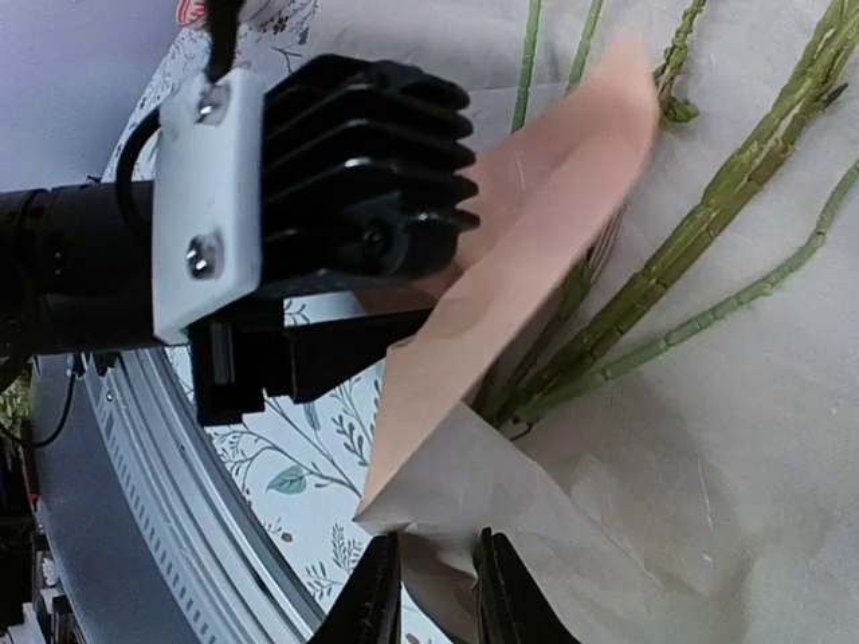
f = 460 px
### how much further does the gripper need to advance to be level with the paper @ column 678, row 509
approximately 3.0 cm

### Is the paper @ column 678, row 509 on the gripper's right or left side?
right

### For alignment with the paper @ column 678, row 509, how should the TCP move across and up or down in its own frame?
8.4 cm to the right, 2.9 cm down

